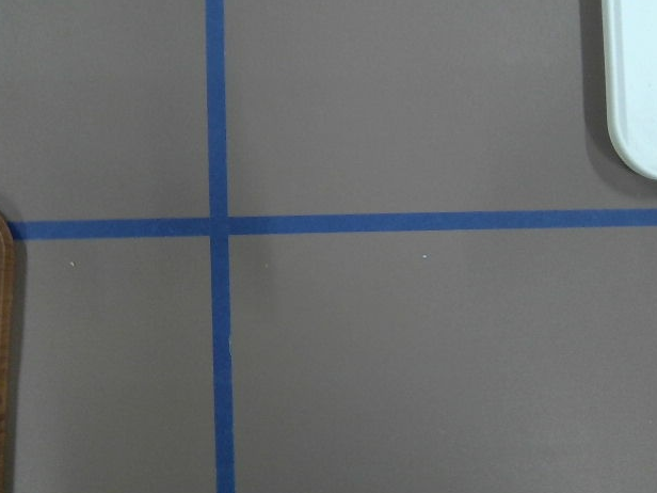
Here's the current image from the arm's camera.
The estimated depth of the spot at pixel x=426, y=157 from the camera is 27.7 centimetres.
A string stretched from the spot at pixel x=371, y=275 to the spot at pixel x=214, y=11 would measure 17.1 centimetres.
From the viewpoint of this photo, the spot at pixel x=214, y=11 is 27.6 centimetres away.
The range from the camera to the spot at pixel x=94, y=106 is 27.2 centimetres.
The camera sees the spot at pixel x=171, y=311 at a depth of 26.9 centimetres.
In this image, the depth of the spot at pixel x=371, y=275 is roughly 27.4 centimetres.
